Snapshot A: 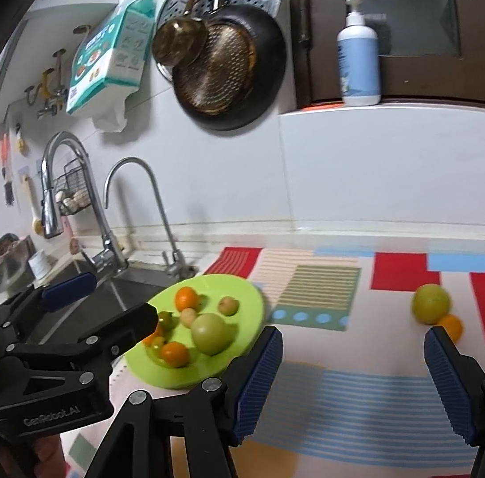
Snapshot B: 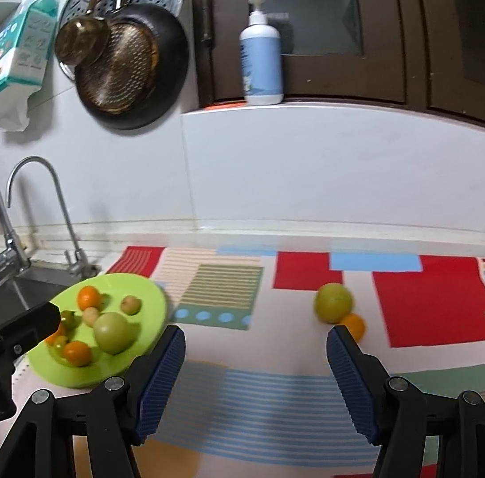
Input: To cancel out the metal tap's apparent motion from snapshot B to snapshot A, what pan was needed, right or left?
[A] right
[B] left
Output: [A]
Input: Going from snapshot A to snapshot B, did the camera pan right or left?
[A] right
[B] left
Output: [A]
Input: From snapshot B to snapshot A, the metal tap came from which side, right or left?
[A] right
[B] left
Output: [B]
